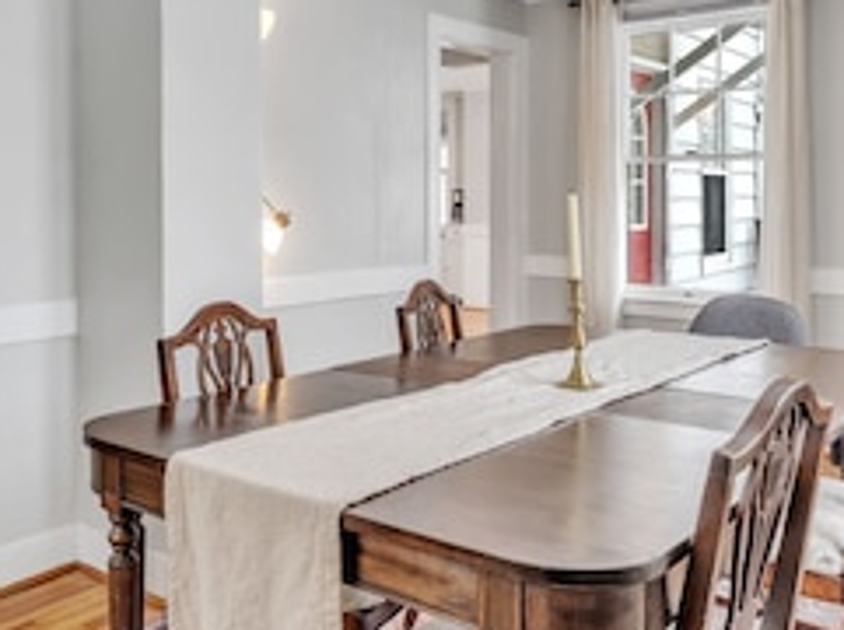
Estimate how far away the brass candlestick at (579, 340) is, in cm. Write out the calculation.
Edges: (569, 279), (583, 391)
Actual size ≈ 26.0 cm
Apparent size = √((583 - 569)² + (391 - 279)²) = 113 px
Focal length ≈ 960 px
Distance from the camera = focal length × actual size / apparent size = 960 × 26.0 / 113 = 220.9 cm
